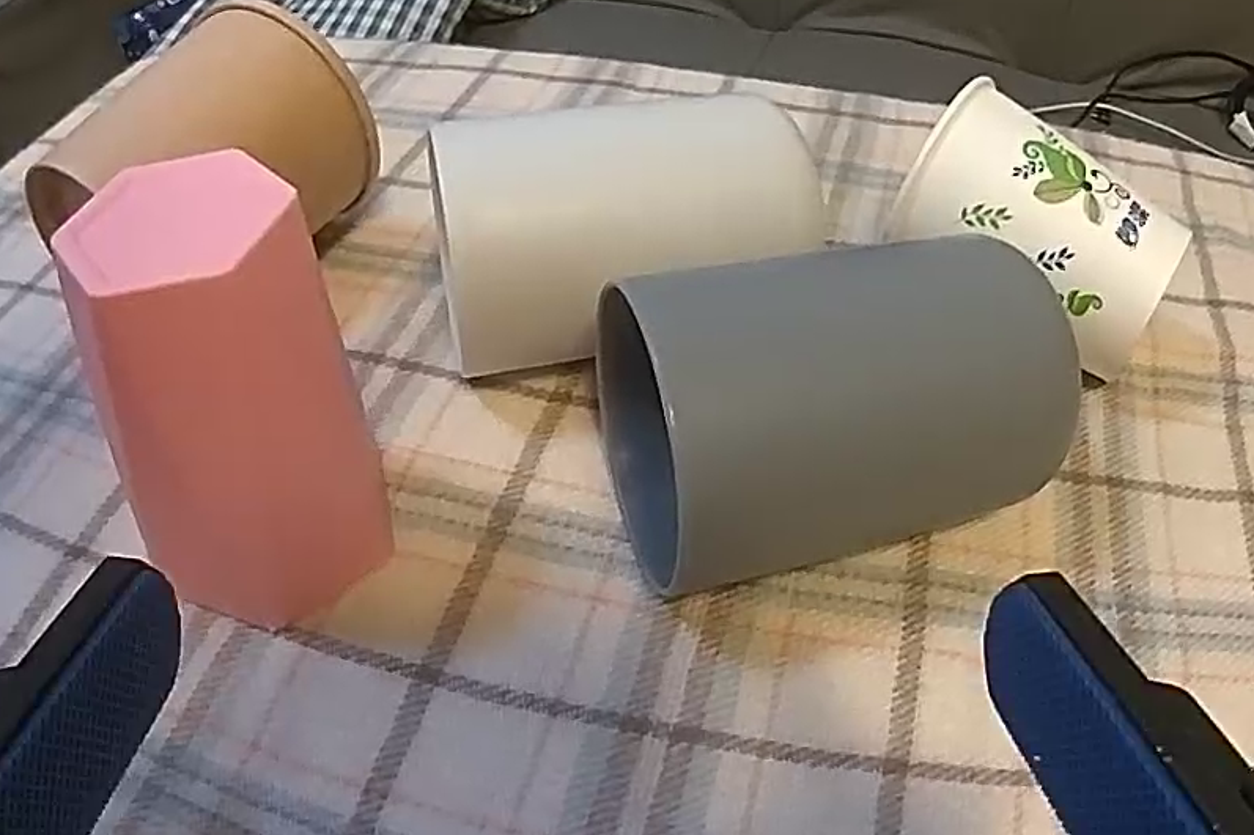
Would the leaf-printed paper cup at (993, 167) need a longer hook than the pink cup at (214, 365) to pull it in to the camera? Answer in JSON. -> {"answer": "yes"}
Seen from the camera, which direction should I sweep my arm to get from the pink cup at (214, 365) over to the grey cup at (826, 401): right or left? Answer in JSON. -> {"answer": "right"}
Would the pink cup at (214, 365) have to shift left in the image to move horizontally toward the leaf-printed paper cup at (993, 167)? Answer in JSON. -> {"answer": "no"}
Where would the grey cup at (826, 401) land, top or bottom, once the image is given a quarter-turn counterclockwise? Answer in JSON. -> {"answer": "top"}
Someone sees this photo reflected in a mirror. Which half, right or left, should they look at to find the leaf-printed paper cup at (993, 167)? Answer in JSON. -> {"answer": "left"}
